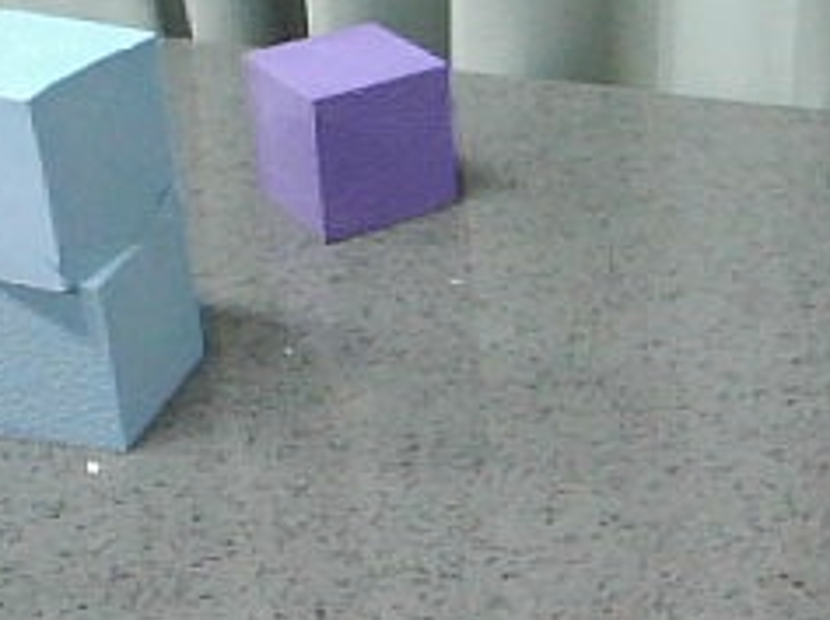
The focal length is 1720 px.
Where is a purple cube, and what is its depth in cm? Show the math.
Location: (351, 103)
Endpoints: (340, 32), (368, 230)
Size in the image = √((368 − 340)² + (230 − 32)²) = 200 px
Physical size ≈ 7.9 cm
Distance = focal length × physical size / size in the image = 1720 × 7.9 / 200 = 67.9 cm
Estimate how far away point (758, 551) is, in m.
0.487
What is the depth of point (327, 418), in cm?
55.3
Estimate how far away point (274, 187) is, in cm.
68.7
